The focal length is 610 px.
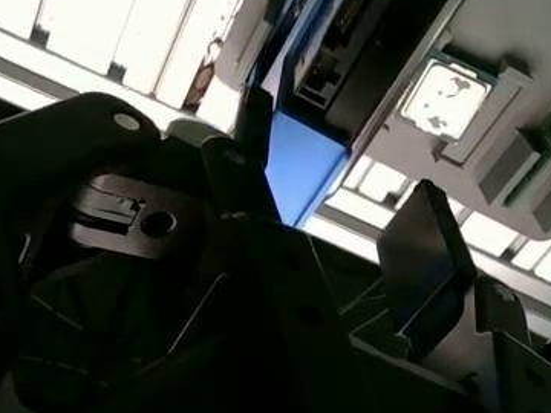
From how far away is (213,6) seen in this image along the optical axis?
0.935ft

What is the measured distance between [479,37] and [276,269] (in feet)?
0.751

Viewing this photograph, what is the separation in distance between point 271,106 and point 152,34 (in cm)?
17.0

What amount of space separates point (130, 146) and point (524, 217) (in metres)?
0.273

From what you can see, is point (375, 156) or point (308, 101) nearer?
point (308, 101)

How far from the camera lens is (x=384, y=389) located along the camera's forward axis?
0.085m

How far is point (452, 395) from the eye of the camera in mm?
89

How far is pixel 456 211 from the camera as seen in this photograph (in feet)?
1.102

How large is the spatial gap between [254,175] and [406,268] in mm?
46

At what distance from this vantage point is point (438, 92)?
0.280 m

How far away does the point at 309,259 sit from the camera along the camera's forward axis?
9.2cm

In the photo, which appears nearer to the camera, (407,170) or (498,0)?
(498,0)

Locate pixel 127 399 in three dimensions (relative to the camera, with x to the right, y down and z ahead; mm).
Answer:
(-17, 22, 68)

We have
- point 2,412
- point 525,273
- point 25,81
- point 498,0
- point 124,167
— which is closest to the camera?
point 2,412

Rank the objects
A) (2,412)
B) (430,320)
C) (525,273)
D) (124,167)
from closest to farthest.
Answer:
(2,412), (124,167), (430,320), (525,273)

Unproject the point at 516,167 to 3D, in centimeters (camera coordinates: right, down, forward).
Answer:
(11.6, -1.9, 28.9)

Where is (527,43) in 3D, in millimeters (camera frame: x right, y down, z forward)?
(117, -76, 277)

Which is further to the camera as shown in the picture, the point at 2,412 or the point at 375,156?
the point at 375,156

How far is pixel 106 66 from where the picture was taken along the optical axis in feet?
0.992

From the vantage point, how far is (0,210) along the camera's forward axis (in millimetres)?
78

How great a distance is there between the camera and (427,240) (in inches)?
5.32
